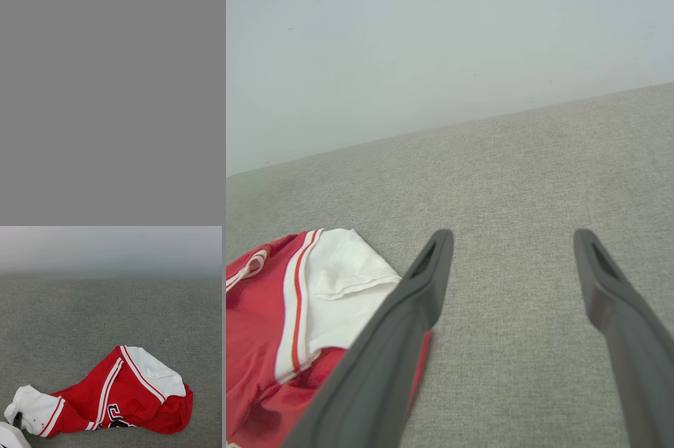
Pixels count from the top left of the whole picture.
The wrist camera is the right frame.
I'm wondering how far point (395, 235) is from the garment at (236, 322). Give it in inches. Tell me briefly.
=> A string stretched from the garment at (236, 322) to point (395, 235) would measure 5.0 inches.
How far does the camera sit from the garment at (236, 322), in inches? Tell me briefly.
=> From where the picture was taken, the garment at (236, 322) is about 9.2 inches away.
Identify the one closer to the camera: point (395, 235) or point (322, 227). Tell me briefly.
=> Out of point (395, 235) and point (322, 227), closest to the camera is point (395, 235).
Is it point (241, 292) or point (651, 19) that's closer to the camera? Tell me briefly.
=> Looking at point (241, 292) and point (651, 19), the camera sits closer to point (241, 292).
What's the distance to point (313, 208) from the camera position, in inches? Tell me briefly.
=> From the viewpoint of this photo, point (313, 208) is 15.0 inches away.
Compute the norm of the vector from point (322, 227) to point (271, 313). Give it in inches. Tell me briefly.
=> Between point (322, 227) and point (271, 313), the distance is 4.9 inches.
